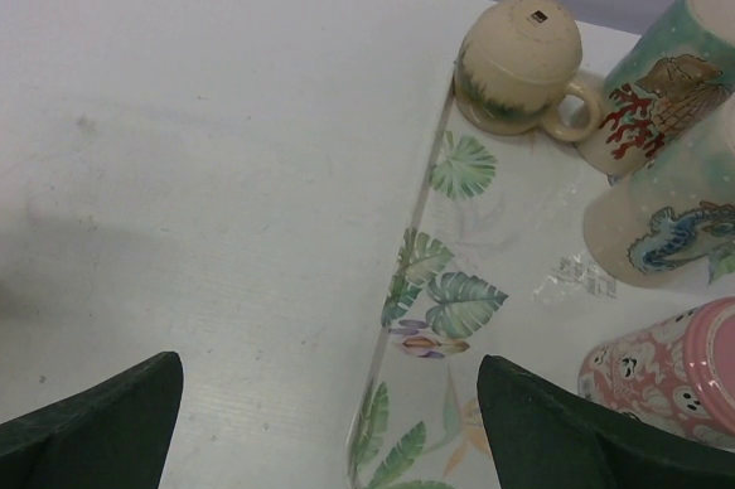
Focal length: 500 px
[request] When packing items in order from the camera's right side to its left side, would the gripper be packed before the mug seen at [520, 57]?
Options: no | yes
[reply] no
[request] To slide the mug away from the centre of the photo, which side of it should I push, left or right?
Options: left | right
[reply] left
